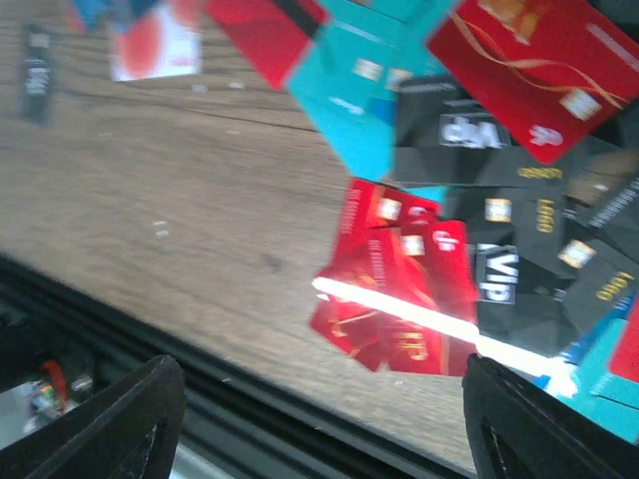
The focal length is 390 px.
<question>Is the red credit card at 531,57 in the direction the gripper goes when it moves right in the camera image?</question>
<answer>yes</answer>
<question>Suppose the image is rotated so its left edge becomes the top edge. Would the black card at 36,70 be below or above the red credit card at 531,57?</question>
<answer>above</answer>
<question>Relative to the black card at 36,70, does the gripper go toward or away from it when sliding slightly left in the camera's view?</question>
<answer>toward</answer>
